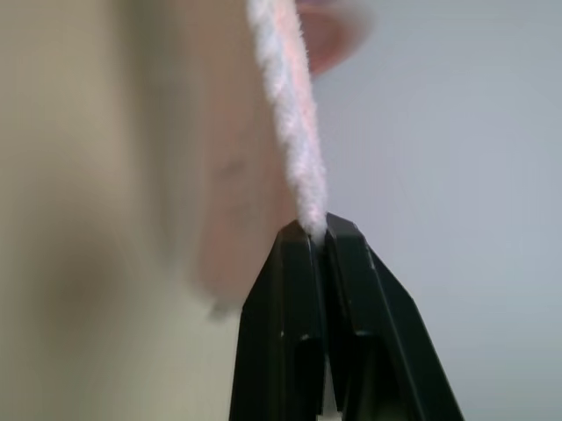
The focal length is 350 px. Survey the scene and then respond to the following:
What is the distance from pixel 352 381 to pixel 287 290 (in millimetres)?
19

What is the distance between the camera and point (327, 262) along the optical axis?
0.238ft

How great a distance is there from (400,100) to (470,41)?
0.698 ft

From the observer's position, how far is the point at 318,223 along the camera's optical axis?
78 mm

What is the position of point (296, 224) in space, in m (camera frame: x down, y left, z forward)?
(0.003, -0.005, 0.081)

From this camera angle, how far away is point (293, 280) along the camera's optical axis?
0.214ft

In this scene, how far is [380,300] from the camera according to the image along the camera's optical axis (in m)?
0.063

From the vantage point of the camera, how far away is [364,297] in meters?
0.062

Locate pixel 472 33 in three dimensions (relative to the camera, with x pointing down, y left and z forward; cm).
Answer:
(-42.3, -47.0, 81.9)

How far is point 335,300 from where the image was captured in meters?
0.065

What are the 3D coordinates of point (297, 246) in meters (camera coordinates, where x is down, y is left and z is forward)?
(0.008, -0.004, 0.073)

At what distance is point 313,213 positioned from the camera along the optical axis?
78mm

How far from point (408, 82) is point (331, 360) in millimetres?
895

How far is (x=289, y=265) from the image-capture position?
0.224 ft

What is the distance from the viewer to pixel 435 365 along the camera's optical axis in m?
0.059

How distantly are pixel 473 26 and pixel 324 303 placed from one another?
99.4 centimetres
